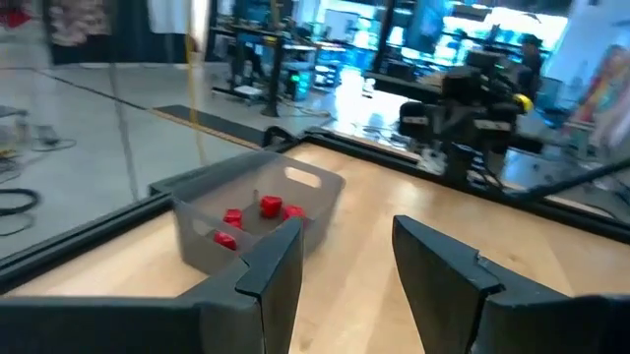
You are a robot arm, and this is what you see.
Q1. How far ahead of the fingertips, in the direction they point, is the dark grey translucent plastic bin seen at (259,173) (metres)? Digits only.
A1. 0.35

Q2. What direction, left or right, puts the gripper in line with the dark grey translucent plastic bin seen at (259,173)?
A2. left

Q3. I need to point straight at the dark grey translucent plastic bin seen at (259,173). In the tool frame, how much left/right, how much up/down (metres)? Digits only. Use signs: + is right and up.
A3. -0.10, -0.10

